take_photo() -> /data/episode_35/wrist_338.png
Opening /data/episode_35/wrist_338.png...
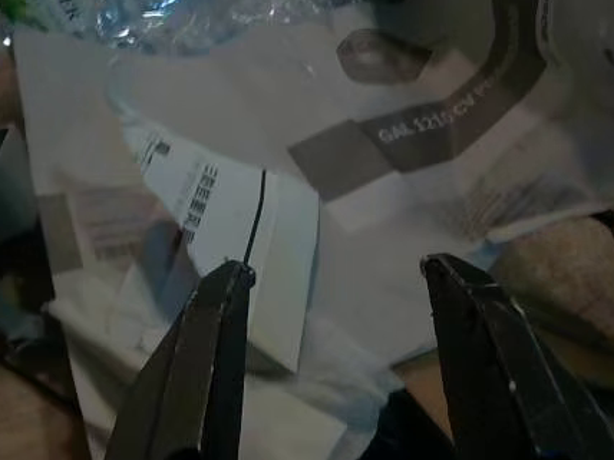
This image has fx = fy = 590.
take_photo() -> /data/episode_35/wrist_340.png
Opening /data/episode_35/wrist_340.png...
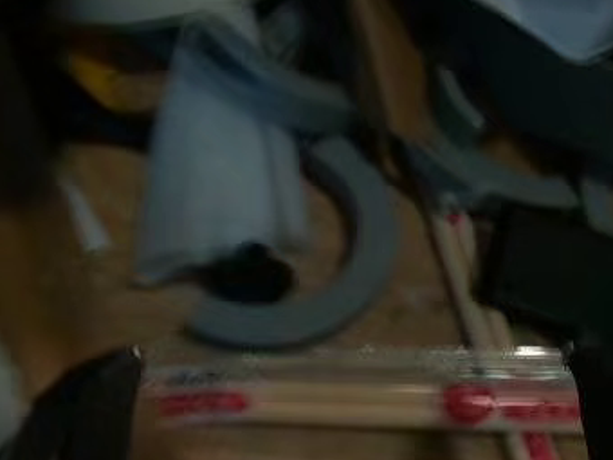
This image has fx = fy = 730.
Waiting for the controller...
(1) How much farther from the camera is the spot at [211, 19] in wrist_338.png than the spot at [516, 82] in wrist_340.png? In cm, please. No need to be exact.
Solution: 13 cm
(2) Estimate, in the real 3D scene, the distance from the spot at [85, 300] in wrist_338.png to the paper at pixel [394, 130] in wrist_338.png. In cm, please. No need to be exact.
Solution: 16 cm
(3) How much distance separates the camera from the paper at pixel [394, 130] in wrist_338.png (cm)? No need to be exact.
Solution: 27 cm
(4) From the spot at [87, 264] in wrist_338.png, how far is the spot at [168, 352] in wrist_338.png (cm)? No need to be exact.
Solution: 14 cm
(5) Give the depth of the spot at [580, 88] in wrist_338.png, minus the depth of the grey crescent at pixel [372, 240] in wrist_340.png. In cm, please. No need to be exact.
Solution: 7 cm
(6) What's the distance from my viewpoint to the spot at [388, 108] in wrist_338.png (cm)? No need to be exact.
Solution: 28 cm
